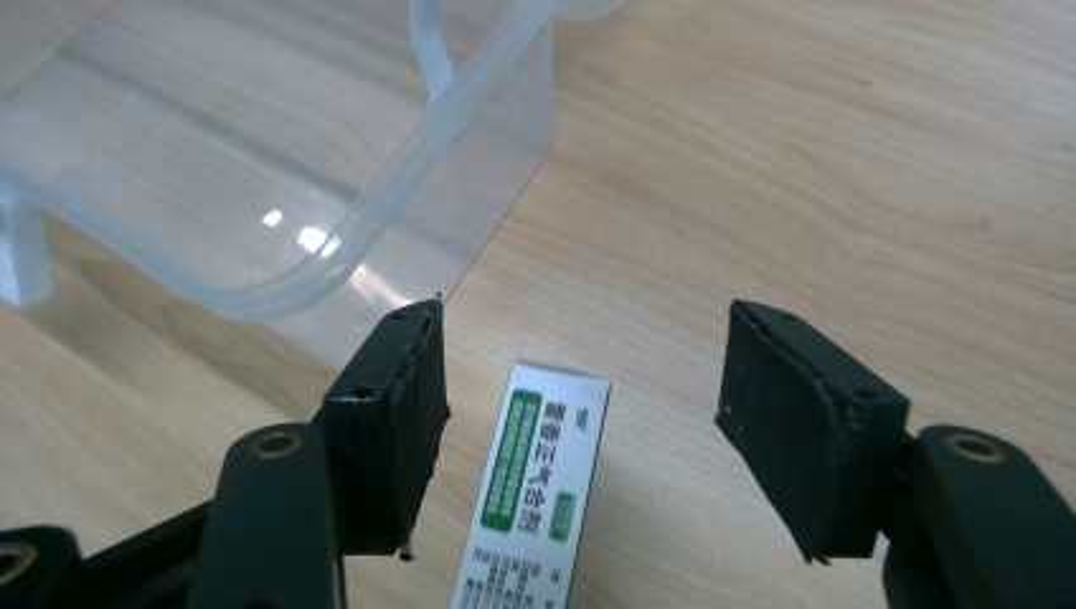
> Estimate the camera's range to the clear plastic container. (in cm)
Approximately 29.4 cm.
